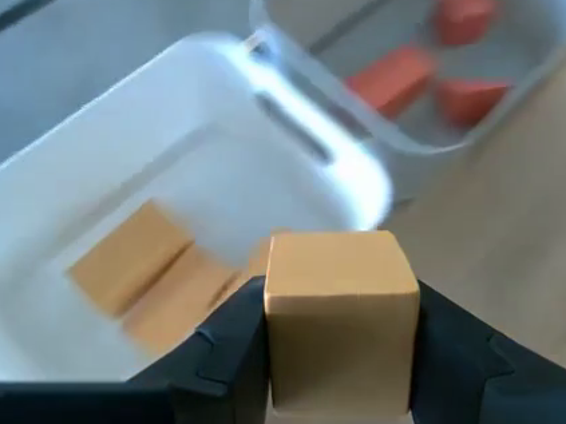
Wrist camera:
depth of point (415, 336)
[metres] Roughly 0.083 metres from the viewpoint.
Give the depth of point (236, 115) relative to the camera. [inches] Roughly 10.7 inches from the viewpoint.
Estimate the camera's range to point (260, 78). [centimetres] 22.7 centimetres from the camera.
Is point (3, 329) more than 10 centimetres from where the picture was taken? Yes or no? yes
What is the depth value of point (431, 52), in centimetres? Around 31.6 centimetres.
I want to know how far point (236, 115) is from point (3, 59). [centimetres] Straight line: 106.3 centimetres.
